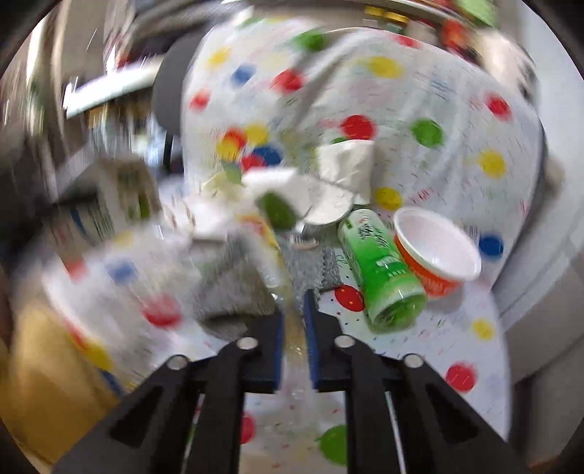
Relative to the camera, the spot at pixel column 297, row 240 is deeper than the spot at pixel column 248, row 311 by 0.122m.
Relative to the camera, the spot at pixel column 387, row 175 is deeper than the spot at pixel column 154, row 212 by 0.139m.
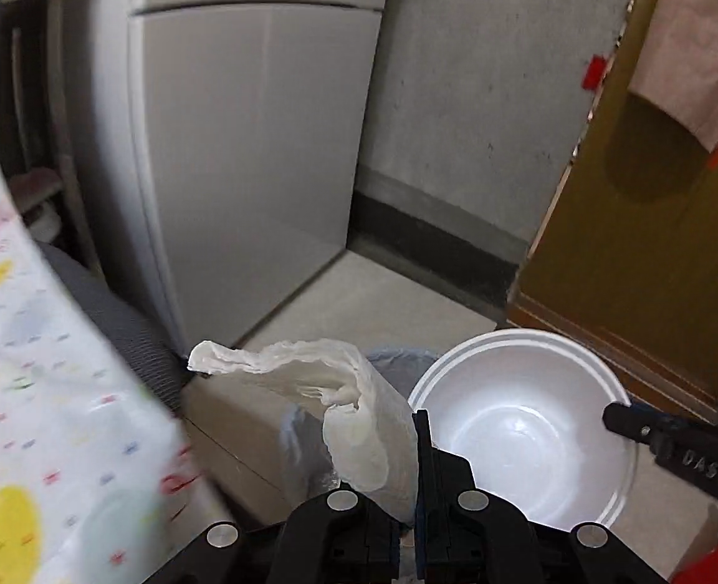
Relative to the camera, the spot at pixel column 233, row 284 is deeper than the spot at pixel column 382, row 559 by 0.573m.
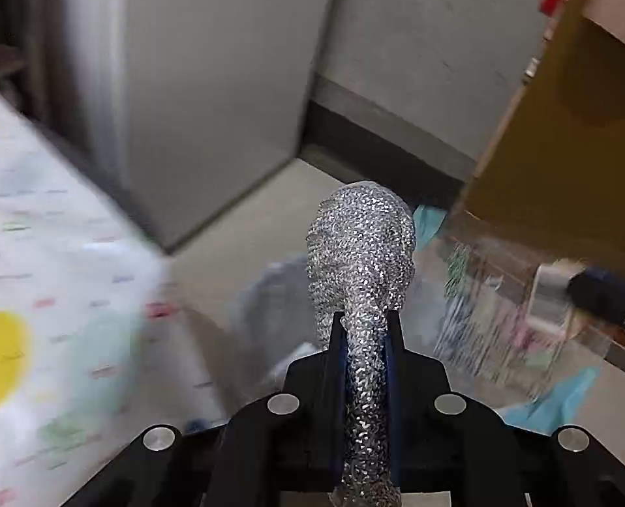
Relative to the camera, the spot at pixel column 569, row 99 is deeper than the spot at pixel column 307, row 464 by 0.517m.
